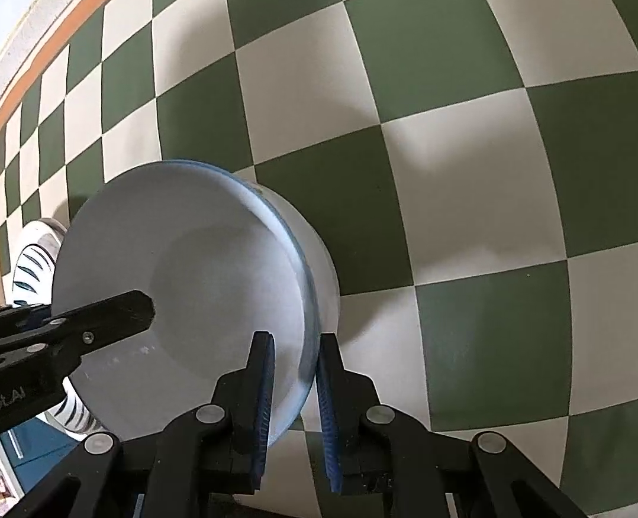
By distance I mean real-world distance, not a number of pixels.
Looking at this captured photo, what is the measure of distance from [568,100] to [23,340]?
0.753 ft

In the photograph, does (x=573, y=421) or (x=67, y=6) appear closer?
(x=573, y=421)

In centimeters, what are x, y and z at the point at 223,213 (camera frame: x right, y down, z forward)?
(-3.9, -1.9, 14.7)

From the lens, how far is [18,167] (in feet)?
1.13

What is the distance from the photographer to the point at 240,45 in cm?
18.9

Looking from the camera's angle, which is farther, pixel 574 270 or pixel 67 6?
pixel 67 6

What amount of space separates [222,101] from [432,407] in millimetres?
203

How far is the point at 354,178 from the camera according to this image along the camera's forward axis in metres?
0.17

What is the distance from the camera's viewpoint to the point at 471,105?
5.68 inches

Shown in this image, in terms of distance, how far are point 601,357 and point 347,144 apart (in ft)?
0.53

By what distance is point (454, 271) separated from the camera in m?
0.16

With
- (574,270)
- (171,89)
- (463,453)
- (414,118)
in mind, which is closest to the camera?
(463,453)

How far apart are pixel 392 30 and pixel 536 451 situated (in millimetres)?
222

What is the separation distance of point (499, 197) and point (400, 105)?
6.1 centimetres

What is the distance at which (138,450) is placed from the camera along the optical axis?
0.06 metres

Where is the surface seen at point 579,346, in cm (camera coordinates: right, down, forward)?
(12.0, 4.0, 13.3)

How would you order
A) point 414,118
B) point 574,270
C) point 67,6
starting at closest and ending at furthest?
point 574,270
point 414,118
point 67,6

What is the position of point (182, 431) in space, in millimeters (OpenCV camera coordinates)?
(-27, 36, 66)

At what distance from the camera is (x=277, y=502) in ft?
0.68

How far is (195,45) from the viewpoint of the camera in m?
0.20

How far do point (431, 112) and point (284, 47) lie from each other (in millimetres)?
89

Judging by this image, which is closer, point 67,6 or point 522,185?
point 522,185

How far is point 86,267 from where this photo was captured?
0.13 m
